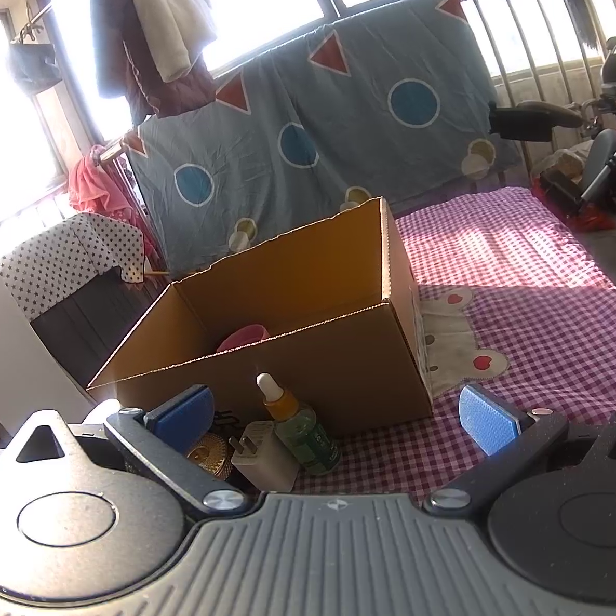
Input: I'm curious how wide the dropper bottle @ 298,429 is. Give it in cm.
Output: 3.1 cm
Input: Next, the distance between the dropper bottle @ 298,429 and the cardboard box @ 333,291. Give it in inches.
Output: 9.1 in
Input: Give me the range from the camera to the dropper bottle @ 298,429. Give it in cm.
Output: 24.8 cm
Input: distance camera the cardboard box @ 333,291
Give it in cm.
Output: 45.7 cm
